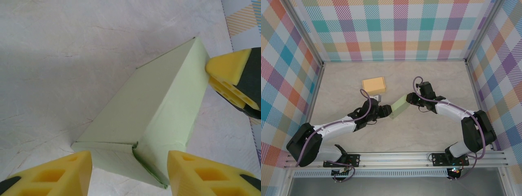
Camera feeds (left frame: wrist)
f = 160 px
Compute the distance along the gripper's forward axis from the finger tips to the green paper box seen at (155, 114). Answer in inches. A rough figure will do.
1 in
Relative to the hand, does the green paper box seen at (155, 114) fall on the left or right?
Right
